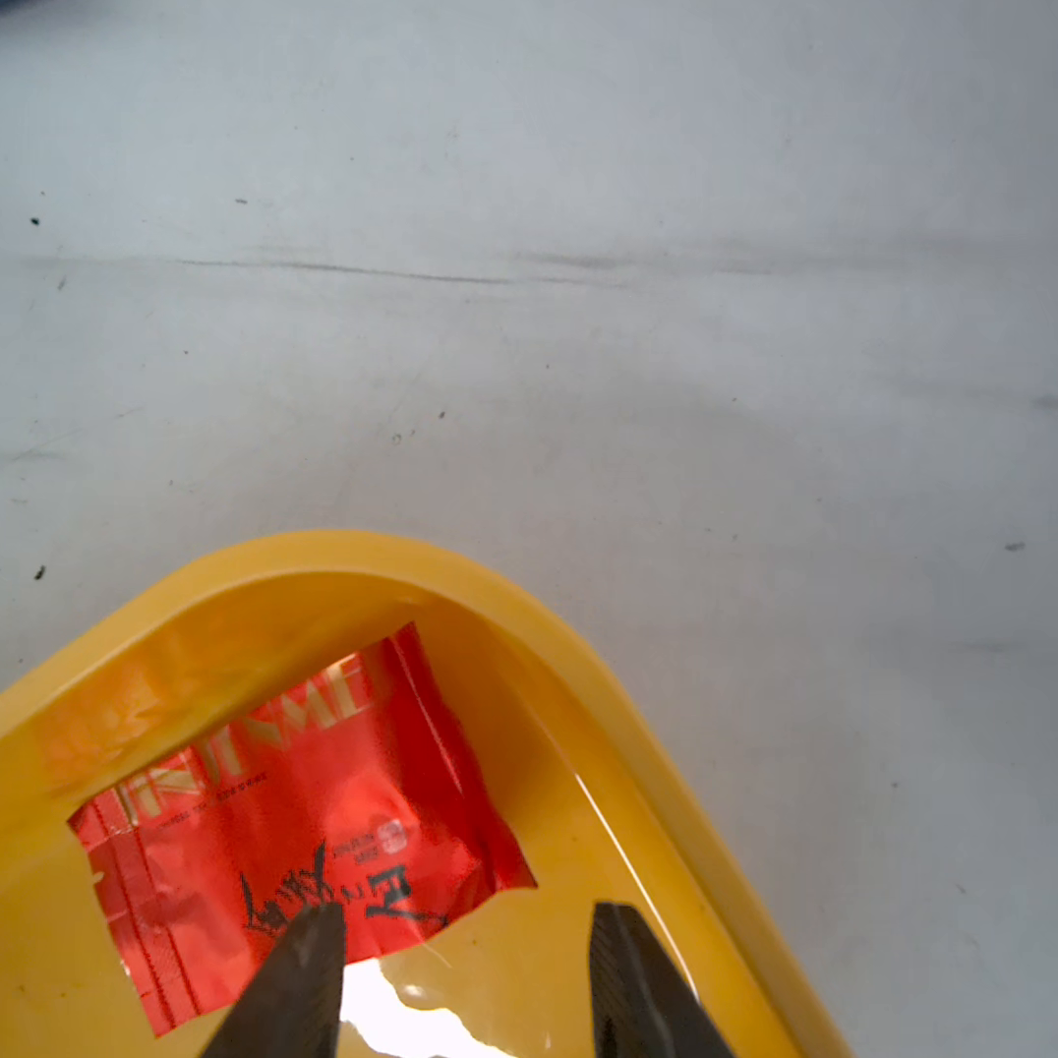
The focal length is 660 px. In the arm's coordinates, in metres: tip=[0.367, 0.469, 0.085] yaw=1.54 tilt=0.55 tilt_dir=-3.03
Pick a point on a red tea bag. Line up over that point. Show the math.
Red tea bag: at (357, 847)
Spot straight below the gripper: (493, 857)
Error right in the image: about -0.027 m
Error up in the image: about 0.001 m
Image right, in the arm's axes = (cos(yaw), sin(yaw)) = (cos(1.54), sin(1.54)) = (0.031, 1.000)
Image up, in the arm's axes = (-sin(yaw), cos(yaw)) = (-1.000, 0.031)
Move = error right * image right + error up * image up = -0.027 * (0.031, 1.000) + 0.001 * (-1.000, 0.031) = (-0.002, -0.027) m
Target = tip + move = (0.367, 0.469) + (-0.002, -0.027) = (0.365, 0.442) m
Distance to move = sqrt((-0.002)^2 + (-0.027)^2) = 0.027 m
Lined up before the move (within 0.02 m)? 0.027 >= 0.02, so no
